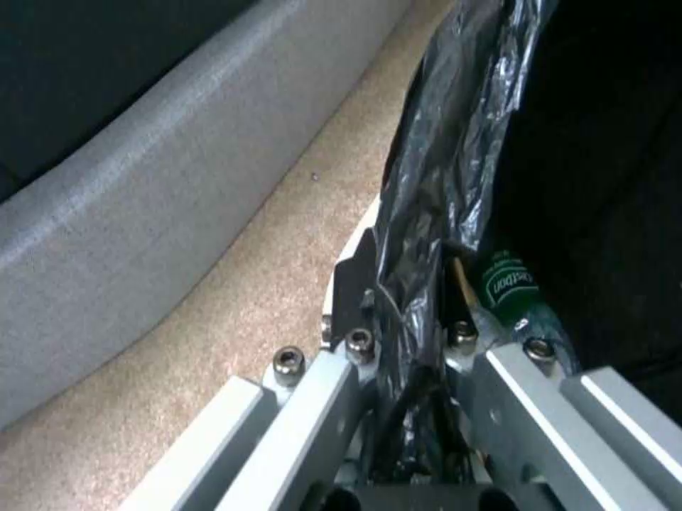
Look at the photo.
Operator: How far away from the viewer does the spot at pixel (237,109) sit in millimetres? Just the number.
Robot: 391
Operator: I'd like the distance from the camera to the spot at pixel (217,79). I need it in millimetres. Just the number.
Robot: 356
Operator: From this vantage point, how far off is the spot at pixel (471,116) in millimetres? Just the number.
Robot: 106
